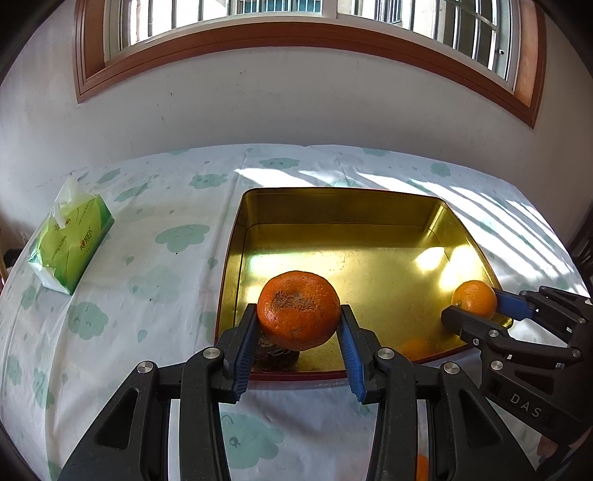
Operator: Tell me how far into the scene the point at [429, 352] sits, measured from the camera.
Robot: Relative to the camera, the point at [429, 352] sits at a depth of 15.9 centimetres.
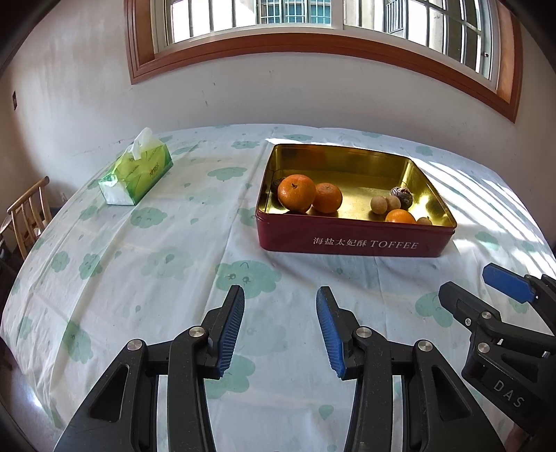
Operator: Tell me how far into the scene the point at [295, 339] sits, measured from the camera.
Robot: Relative to the camera, the point at [295, 339] sits at a depth of 16.6 centimetres.
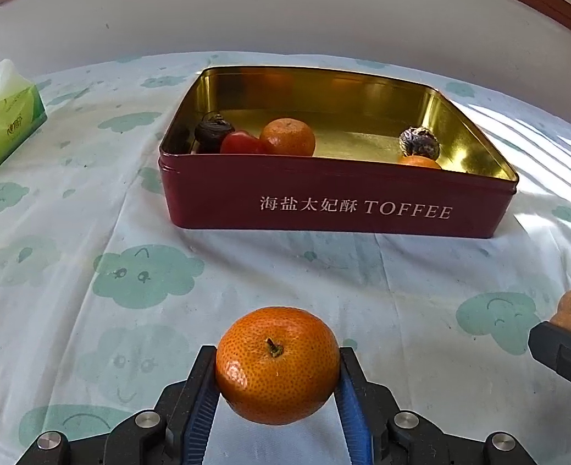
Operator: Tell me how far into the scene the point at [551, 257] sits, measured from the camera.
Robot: Relative to the camera, the point at [551, 257] sits at a depth of 21.1 centimetres.
